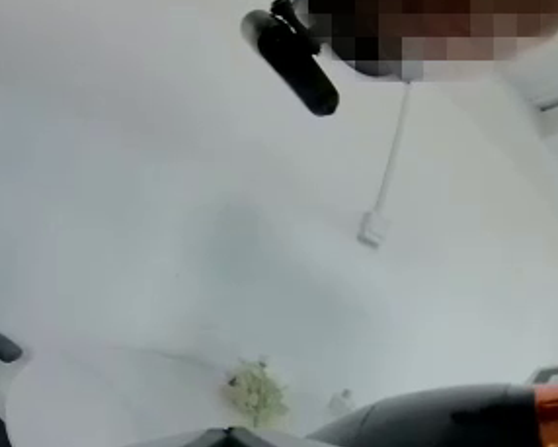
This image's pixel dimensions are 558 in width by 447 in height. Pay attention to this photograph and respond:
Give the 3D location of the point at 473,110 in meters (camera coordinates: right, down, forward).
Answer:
(0.836, -0.513, 1.203)

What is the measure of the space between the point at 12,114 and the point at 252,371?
3.341ft

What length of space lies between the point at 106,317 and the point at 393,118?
113.1 cm

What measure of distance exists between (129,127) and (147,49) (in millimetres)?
267

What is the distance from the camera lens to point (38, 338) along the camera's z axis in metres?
0.608

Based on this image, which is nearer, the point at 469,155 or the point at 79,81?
the point at 79,81

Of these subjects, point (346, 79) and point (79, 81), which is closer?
point (79, 81)

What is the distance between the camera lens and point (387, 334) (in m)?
0.951

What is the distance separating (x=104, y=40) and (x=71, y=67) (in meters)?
0.133

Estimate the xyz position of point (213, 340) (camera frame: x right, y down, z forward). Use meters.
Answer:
(-0.181, 0.328, 0.768)

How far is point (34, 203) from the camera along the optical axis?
26.02 inches

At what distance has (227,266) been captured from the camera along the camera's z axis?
2.651 feet

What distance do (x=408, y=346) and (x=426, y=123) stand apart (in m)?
0.817

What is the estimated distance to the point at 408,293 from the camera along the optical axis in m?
0.994

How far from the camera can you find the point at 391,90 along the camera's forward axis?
1060 millimetres

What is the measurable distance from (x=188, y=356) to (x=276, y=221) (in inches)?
18.36

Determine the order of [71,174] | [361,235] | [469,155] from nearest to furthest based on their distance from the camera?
[71,174] < [361,235] < [469,155]

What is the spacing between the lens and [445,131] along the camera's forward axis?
3.697ft

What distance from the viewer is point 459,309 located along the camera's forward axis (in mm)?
1073

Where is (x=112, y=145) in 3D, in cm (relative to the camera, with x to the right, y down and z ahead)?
(-45.2, -23.7, 75.1)

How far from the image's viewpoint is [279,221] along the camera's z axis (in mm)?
872

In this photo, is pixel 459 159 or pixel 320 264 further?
pixel 459 159

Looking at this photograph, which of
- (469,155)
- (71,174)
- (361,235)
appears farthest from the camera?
(469,155)
